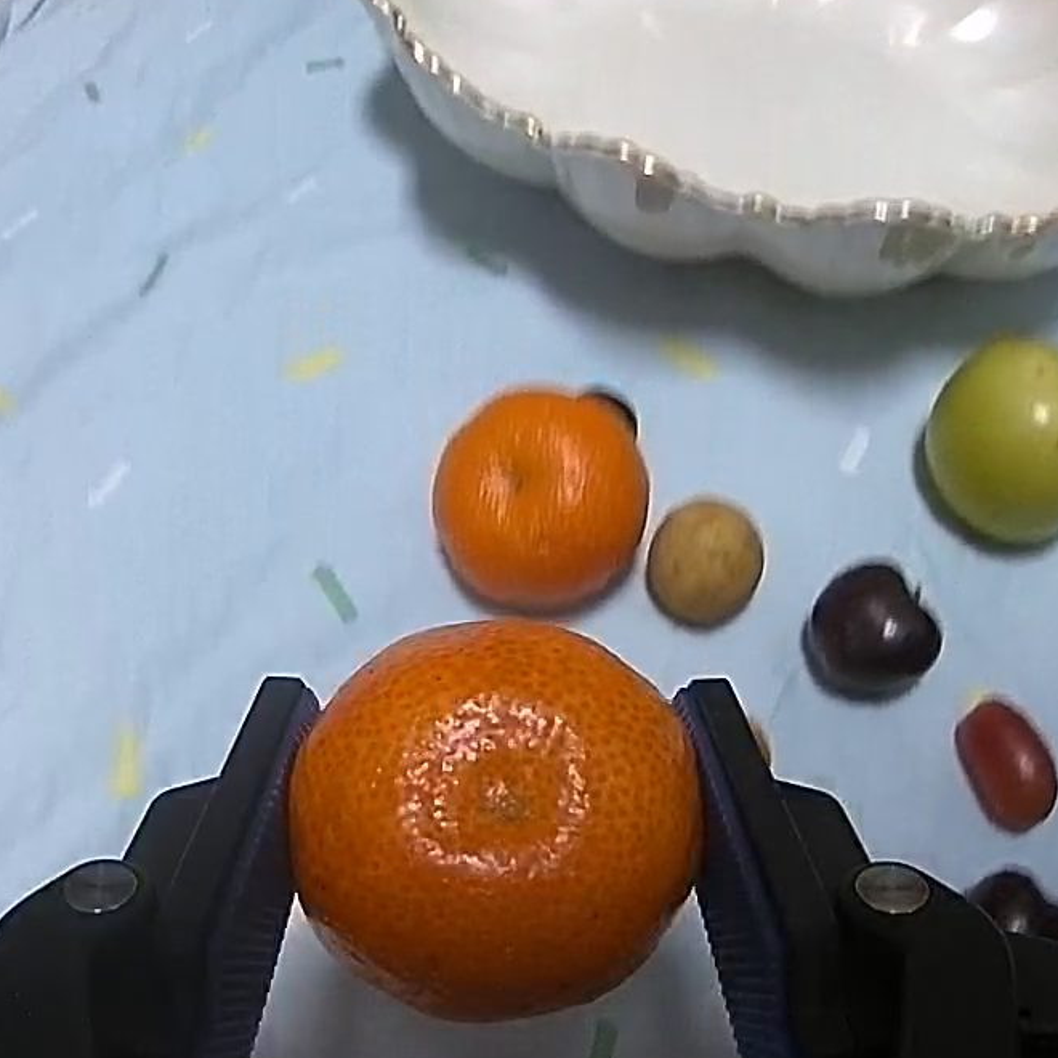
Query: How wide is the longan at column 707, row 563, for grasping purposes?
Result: About 26mm.
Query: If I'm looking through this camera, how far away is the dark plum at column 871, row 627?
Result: About 197mm.
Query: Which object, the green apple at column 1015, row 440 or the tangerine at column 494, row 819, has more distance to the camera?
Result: The green apple.
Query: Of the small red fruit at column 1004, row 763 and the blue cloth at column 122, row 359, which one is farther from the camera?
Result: The blue cloth.
